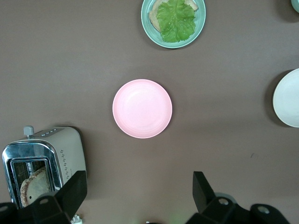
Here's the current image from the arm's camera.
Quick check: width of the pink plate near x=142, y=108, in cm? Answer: 20.2cm
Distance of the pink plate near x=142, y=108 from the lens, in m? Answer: 0.623m
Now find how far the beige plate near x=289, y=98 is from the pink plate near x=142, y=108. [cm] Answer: 48.6cm
